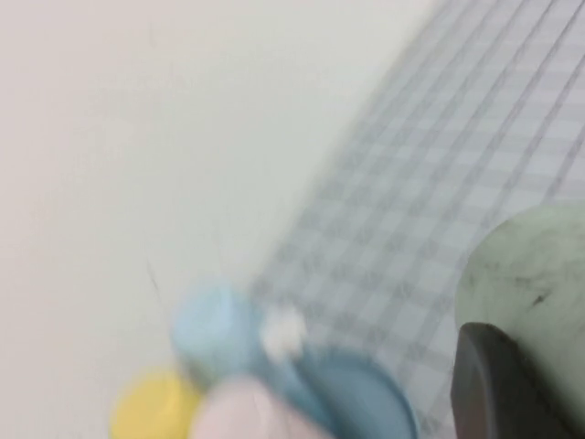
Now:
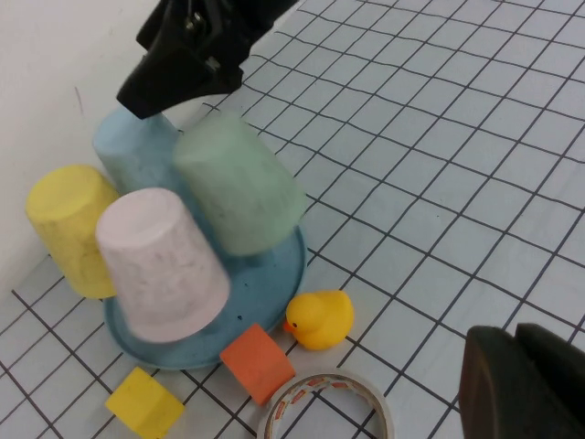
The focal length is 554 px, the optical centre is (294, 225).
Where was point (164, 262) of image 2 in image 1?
out of view
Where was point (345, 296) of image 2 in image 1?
out of view
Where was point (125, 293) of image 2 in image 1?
out of view
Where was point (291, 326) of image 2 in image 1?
out of view
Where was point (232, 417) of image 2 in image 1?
out of view
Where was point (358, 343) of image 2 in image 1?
out of view
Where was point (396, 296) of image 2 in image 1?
out of view
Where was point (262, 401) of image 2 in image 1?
out of view
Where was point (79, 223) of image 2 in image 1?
out of view
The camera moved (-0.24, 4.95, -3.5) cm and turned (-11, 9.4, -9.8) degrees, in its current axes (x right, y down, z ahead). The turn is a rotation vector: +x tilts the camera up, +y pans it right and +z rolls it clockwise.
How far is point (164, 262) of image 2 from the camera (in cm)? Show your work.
Same point in image 1: out of view, so can't triangulate
Depth ≈ 35.0 cm
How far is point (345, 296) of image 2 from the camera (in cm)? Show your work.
Same point in image 1: out of view, so can't triangulate
Depth ≈ 42.8 cm
